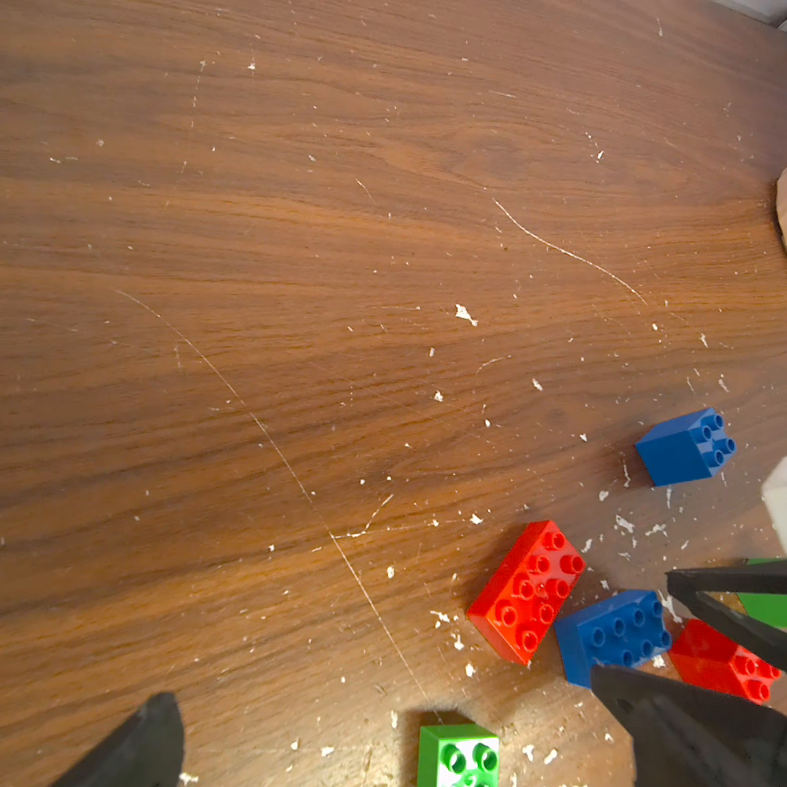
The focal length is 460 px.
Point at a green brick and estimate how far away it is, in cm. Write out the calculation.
Position in the image: (458, 748)
Endpoints: (417, 771), (498, 771)
Size in pixels = 498 - 417 = 81 px
Actual size ≈ 3.6 cm
Distance = focal length * actual size / size in pixels = 460 * 3.6 / 81 = 20.4 cm
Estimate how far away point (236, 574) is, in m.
0.195
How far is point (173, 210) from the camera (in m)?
0.215
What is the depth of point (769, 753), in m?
0.163
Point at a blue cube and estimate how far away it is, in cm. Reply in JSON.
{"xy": [685, 450], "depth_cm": 28.5}
